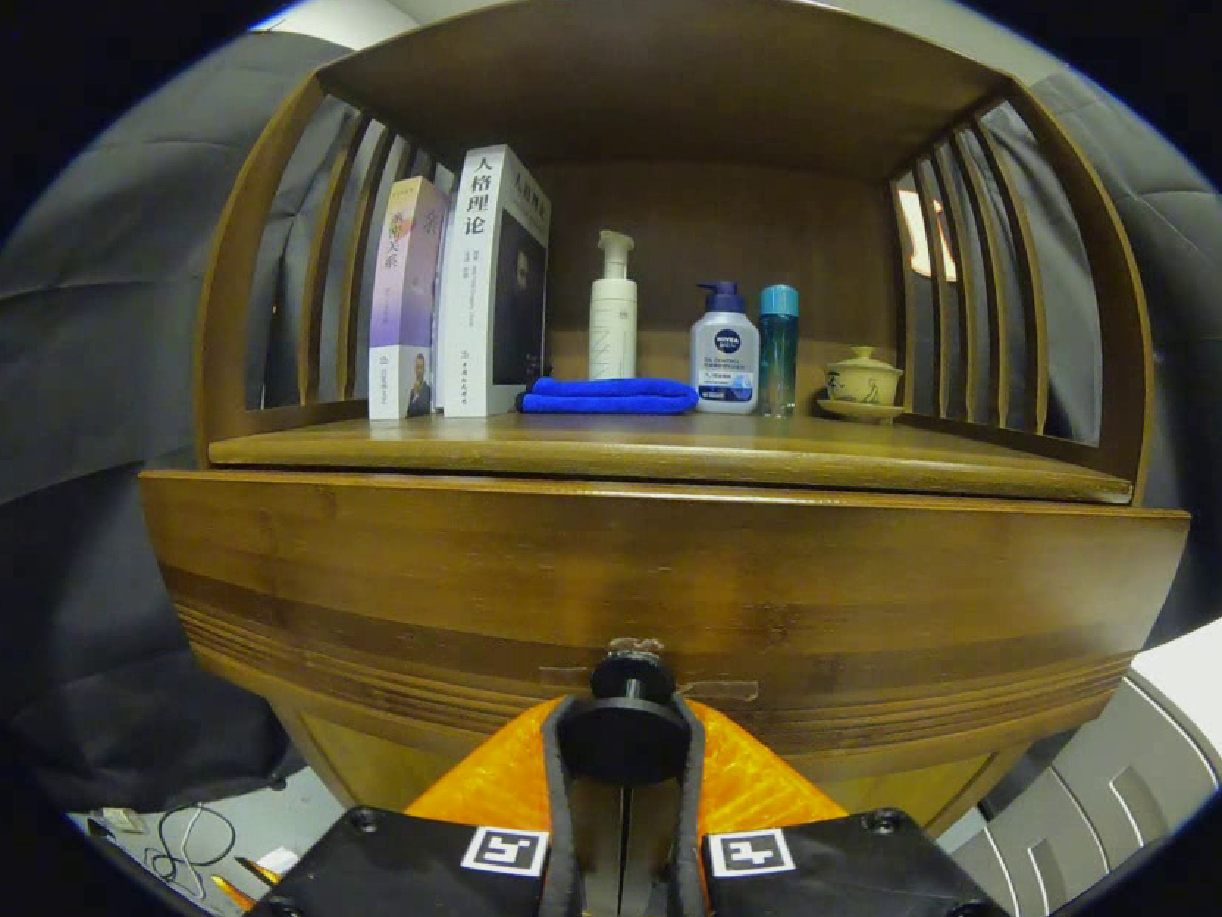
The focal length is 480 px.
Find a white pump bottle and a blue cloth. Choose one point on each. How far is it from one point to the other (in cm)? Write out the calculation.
White pump bottle: at (614, 291), depth ~ 38.4 cm
Blue cloth: at (614, 394), depth ~ 35.8 cm
Difference across the image ~ 12.1 cm
Depth difference = 38.4 - 35.8 = 2.6 cm
Distance = sqrt(difference across the image**2 + depth difference**2) = sqrt(12.1**2 + 2.6**2) = 12.4 cm
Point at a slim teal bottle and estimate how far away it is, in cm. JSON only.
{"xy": [777, 299], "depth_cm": 38.2}
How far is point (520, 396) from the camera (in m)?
0.361
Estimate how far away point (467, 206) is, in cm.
27.4
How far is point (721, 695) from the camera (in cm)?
16.8
